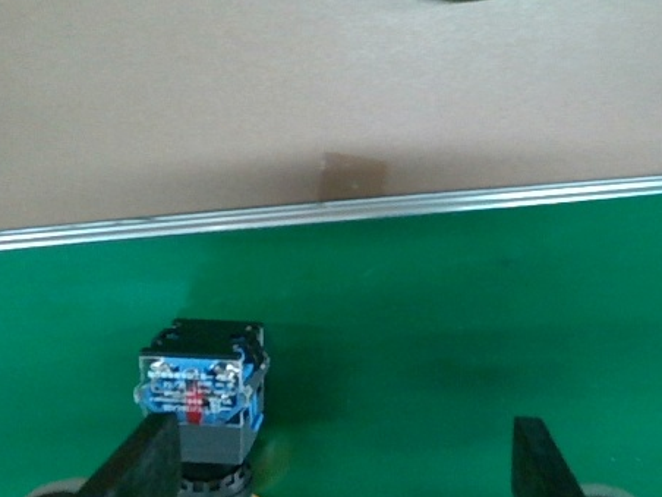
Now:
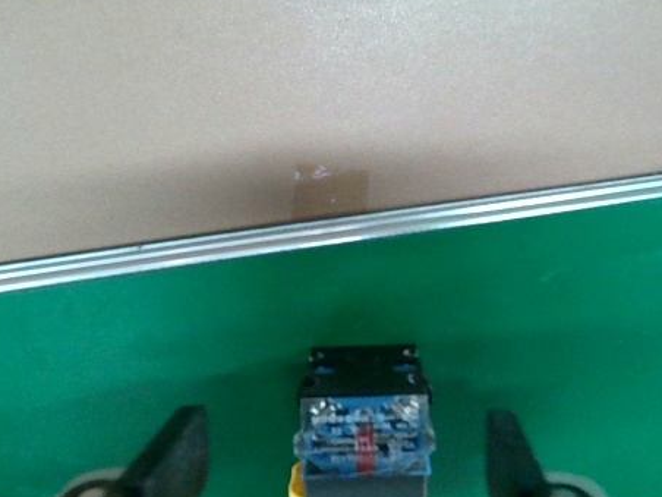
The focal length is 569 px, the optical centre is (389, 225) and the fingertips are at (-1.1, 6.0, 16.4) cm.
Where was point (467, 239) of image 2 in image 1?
[464, 223]
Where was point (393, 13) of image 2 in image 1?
[416, 23]
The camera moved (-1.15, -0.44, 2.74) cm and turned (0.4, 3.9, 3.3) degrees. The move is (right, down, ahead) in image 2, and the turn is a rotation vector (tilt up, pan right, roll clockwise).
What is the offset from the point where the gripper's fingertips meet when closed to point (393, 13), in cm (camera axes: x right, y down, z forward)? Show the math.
Match in image 1: (416, 23)
Lens distortion: small
With the camera's turn undone = (416, 23) rotated by (-0.4, -3.9, -3.3) degrees = (366, 27)
Shift in x = 366 - 393 = -27 px
Pixels from centre = 366 - 389 = -23 px
Depth = (focal length * move right - pixels from centre * move ahead) / shift = (569 * (-1.15) - (-23) * 2.74) / (-27) = (-654.35 - (-63.02)) / (-27) = -591.33 / (-27) = 21.9 cm
Right of the camera = (x - centre x) * depth / focal length = (393 - 389) * 21.9 / 569 = 0.2 cm
Down from the camera = (y - centre y) * depth / focal length = (13 - 225) * 21.9 / 569 = -8.2 cm
Offset = (right, down, depth) - fingertips = (0.2, -8.2, 21.9) - (-1.1, 6.0, 16.4) = (1.3, -14.2, 5.5) cm
Would the fingertips close on that exact spot? no
